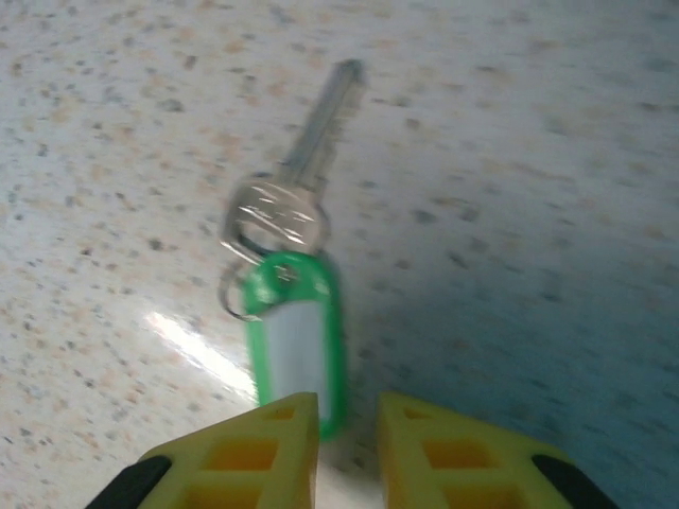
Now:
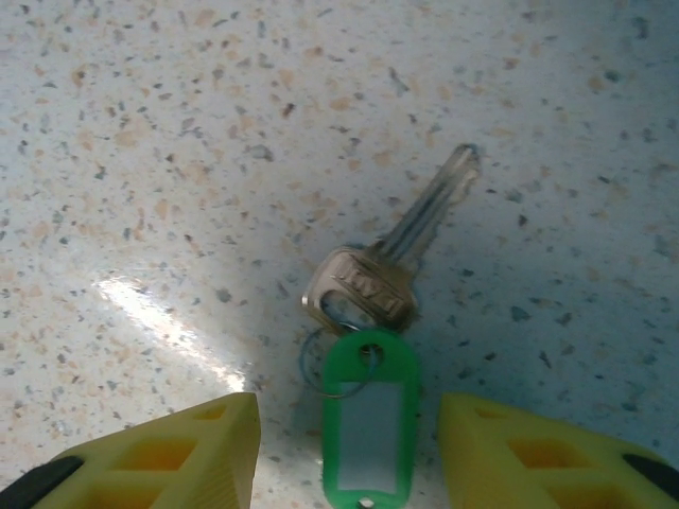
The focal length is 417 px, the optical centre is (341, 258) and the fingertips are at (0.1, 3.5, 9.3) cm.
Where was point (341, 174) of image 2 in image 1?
[242, 112]
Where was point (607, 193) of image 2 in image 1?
[492, 82]
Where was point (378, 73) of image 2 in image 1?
[263, 12]
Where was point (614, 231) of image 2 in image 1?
[507, 117]
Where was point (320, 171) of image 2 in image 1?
[225, 112]
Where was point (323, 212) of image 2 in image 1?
[231, 150]
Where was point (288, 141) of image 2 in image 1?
[193, 91]
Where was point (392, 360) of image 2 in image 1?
[308, 278]
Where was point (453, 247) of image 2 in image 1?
[352, 162]
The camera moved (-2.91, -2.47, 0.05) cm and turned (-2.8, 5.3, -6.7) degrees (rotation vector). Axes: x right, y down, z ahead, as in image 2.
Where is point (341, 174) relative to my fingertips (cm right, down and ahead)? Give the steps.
Match in image 1: (242, 112)
Lens distortion: small
With the camera's turn undone = (242, 112) rotated by (2.8, -5.3, 6.7) degrees = (218, 71)
Parallax in x = 218 − 341 = -123 px
Pixels from centre = 218 − 341 = -123 px
Depth = (focal length × move right − pixels from centre × move ahead) ÷ parallax = (417 × (-2.91) − (-123) × 0.05) ÷ (-123) = (-1213.47 − (-6.15)) ÷ (-123) = -1207.32 ÷ (-123) = 9.8 cm
Right of the camera = (x − centre x) × depth ÷ focal length = (341 − 341) × 9.8 ÷ 417 = 0.0 cm
Down from the camera = (y − centre y) × depth ÷ focal length = (174 − 258) × 9.8 ÷ 417 = -2.0 cm
From the fingertips = (right, down, depth) − fingertips = (0.0, -2.0, 9.8) − (0.1, 3.5, 9.3) = (-0.1, -5.5, 0.5) cm
Between the fingers? no
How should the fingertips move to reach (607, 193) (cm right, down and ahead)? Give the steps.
Match in image 1: (492, 82)
Lens distortion: small
With the camera's turn undone = (492, 82) rotated by (2.8, -5.3, 6.7) degrees = (473, 80)
Parallax in x = 473 − 607 = -134 px
Pixels from centre = 473 − 341 = 132 px
Depth = (focal length × move right − pixels from centre × move ahead) ÷ parallax = (417 × (-2.91) − 132 × 0.05) ÷ (-134) = (-1213.47 − 6.6) ÷ (-134) = -1220.07 ÷ (-134) = 9.1 cm
Right of the camera = (x − centre x) × depth ÷ focal length = (607 − 341) × 9.1 ÷ 417 = 5.8 cm
Down from the camera = (y − centre y) × depth ÷ focal length = (193 − 258) × 9.1 ÷ 417 = -1.4 cm
From the fingertips = (right, down, depth) − fingertips = (5.8, -1.4, 9.1) − (0.1, 3.5, 9.3) = (5.7, -4.9, -0.2) cm
Between the fingers? no
